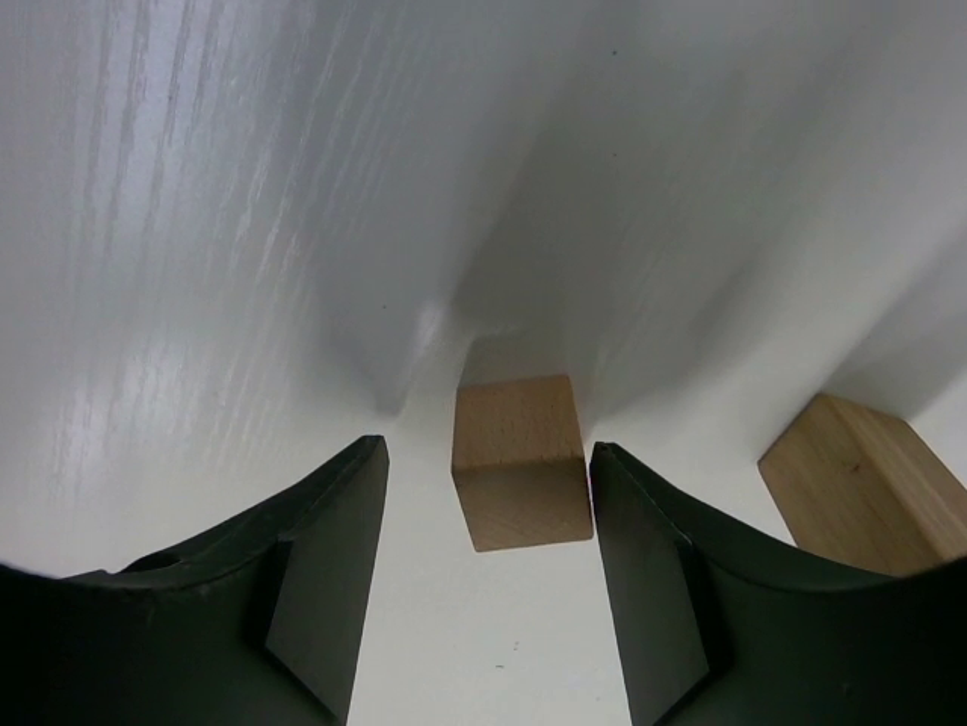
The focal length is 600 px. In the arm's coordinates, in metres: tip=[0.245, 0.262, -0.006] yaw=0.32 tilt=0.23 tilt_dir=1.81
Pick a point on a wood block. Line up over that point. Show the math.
Wood block: at (519, 449)
Where the gripper would land: (483, 456)
Error right in the picture ≈ 0.008 m
Error up in the picture ≈ 0.014 m
Picture right, in the arm's axes = (cos(yaw), sin(yaw)) = (cos(0.32), sin(0.32)) = (0.949, 0.315)
Picture up, in the arm's axes = (-sin(yaw), cos(yaw)) = (-0.315, 0.949)
Move = error right * picture right + error up * picture up = 0.008 * (0.949, 0.315) + 0.014 * (-0.315, 0.949) = (0.003, 0.016) m
Goal = tip + move = (0.245, 0.262) + (0.003, 0.016) = (0.248, 0.278) m
Length of the move = sqrt(0.003^2 + 0.016^2) = 0.016 m
Already lined up (within 0.02 m)? 0.016 < 0.02, so yes
